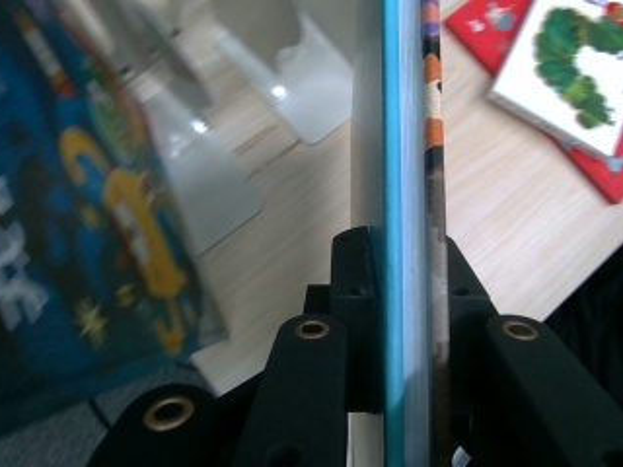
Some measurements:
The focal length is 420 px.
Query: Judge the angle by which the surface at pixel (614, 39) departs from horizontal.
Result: ~1 deg
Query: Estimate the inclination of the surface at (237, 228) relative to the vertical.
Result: ~90 deg
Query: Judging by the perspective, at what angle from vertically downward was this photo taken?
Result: ~11 deg
